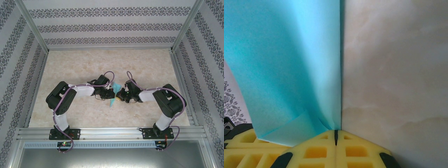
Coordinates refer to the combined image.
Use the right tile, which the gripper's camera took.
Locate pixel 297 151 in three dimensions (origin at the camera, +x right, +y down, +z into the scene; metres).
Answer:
(-0.018, 0.031, 0.064)

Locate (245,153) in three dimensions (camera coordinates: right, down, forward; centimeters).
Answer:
(-5.5, 4.2, 8.3)

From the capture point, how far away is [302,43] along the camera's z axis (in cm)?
7.0

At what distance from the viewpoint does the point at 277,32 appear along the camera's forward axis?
7.1 centimetres

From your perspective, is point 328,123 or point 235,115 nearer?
point 328,123

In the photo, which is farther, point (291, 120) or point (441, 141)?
point (291, 120)

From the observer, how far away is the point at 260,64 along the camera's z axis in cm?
7.5

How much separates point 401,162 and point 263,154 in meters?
0.077

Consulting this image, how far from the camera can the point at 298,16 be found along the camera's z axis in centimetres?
6.3

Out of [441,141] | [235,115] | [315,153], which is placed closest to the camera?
[441,141]

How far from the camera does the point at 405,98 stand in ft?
0.161

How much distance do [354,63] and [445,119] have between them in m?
0.038

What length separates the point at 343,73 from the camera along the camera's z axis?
6.8 centimetres

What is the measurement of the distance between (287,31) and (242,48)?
0.025 meters

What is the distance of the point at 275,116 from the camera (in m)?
0.083

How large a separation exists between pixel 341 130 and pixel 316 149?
23mm

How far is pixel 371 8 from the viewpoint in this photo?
4.6cm
